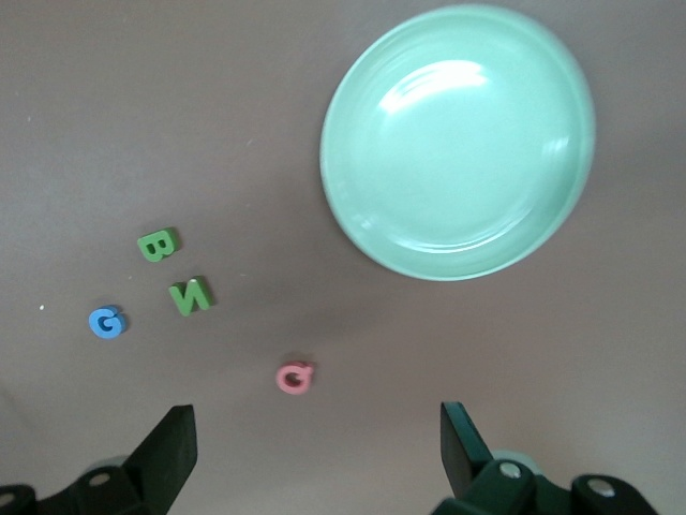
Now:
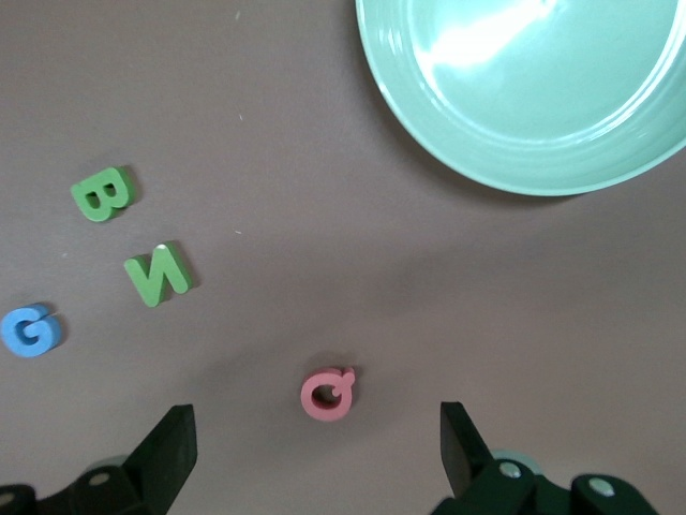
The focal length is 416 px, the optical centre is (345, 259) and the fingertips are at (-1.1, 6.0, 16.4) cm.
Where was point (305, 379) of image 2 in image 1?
[280, 367]
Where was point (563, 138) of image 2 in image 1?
[444, 246]
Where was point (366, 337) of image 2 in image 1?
[321, 345]
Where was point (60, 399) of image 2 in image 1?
[123, 365]
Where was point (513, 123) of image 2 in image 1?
[415, 232]
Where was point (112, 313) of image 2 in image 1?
[159, 317]
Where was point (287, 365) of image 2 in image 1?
[270, 358]
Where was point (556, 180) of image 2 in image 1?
[436, 271]
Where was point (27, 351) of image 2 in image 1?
[105, 335]
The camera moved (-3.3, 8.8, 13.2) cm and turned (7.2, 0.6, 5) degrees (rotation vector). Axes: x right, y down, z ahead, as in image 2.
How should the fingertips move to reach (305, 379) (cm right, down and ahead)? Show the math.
Same point in image 1: (280, 367)
Lens distortion: small
With the camera's turn undone = (280, 367) rotated by (-7.2, -0.6, -5) degrees = (285, 431)
Disparity in y = 431 - 379 = 52 px
Pixels from centre = 431 - 259 = 172 px
Depth = (focal length * move down - pixels from centre * move ahead) / disparity = (416 * 8.8 - 172 * 13.2) / 52 = (3660.8 - 2270.4) / 52 = 1390.4 / 52 = 26.7 cm
Right of the camera = (x - centre x) * depth / focal length = (305 - 345) * 26.7 / 416 = -2.6 cm
Down from the camera = (y - centre y) * depth / focal length = (379 - 259) * 26.7 / 416 = 7.7 cm
Offset = (right, down, depth) - fingertips = (-2.6, 7.7, 26.7) - (-1.1, 6.0, 16.4) = (-1.5, 1.7, 10.3) cm
Between the fingers? no
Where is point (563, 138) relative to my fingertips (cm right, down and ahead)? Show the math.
Same point in image 1: (444, 246)
Lens distortion: small
With the camera's turn undone = (444, 246) rotated by (-7.2, -0.6, -5) degrees = (440, 290)
Disparity in y = 290 - 138 = 152 px
Pixels from centre = 290 - 259 = 31 px
Depth = (focal length * move down - pixels from centre * move ahead) / disparity = (416 * 8.8 - 31 * 13.2) / 152 = (3660.8 - 409.2) / 152 = 3251.6 / 152 = 21.4 cm
Right of the camera = (x - centre x) * depth / focal length = (563 - 345) * 21.4 / 416 = 11.2 cm
Down from the camera = (y - centre y) * depth / focal length = (138 - 259) * 21.4 / 416 = -6.2 cm
Offset = (right, down, depth) - fingertips = (11.2, -6.2, 21.4) - (-1.1, 6.0, 16.4) = (12.3, -12.2, 5.0) cm
Between the fingers? no
